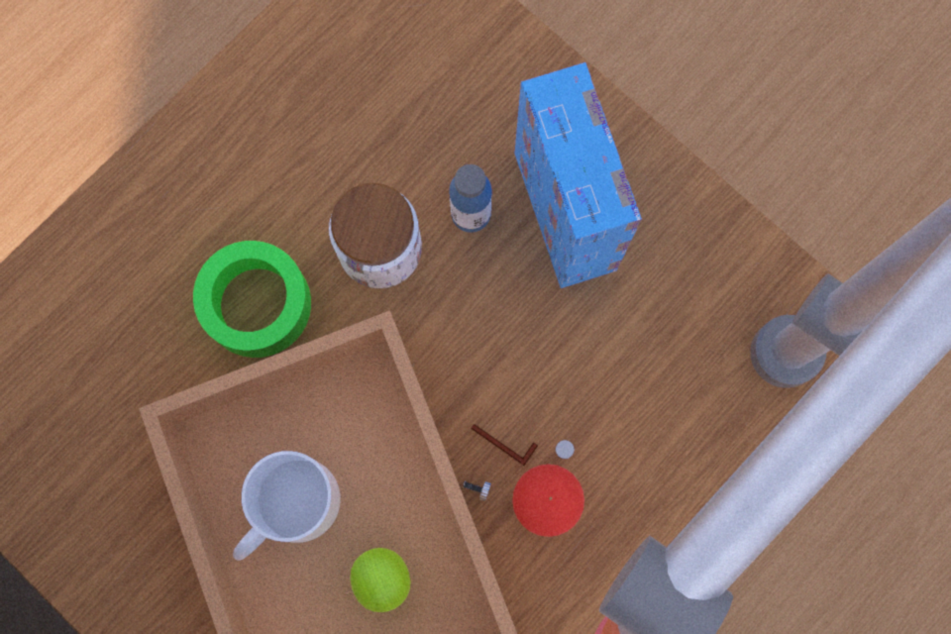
The mug seen at <287, 500> and the box seen at <574, 175> are 0.4 meters apart.
The distance between the camera and the bolt seen at <478, 489> comes out to 1.3 meters.
The distance between the lens and point <411, 223> is 1.2 meters.
